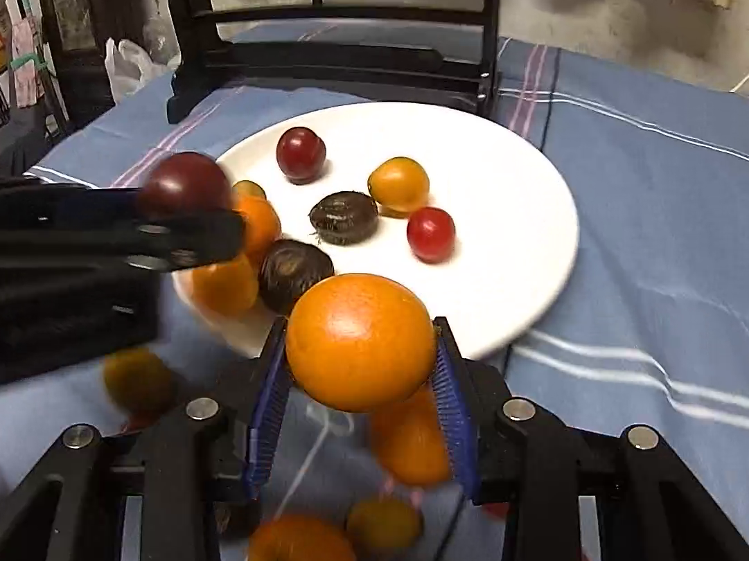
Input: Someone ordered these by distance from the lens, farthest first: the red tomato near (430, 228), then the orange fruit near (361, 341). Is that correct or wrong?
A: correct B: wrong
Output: A
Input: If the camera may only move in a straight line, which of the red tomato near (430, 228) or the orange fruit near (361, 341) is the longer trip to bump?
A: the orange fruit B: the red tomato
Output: B
